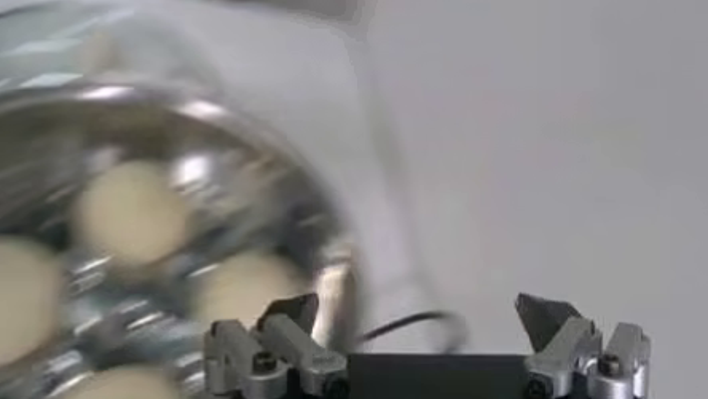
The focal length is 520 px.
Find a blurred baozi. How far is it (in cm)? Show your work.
Pixel: (133, 214)
Opposite edges: (105, 171), (159, 258)
Span in pixels = √((159 − 105)² + (258 − 171)²) = 102 px
Physical span ≈ 7.2 cm
Distance = focal length × physical span ÷ span in pixels = 520 × 7.2 ÷ 102 = 36.7 cm
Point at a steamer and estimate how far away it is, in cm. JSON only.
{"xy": [329, 256], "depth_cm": 36.7}
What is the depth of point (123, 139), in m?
0.41
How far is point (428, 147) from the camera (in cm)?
65.9
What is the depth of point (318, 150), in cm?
70.4
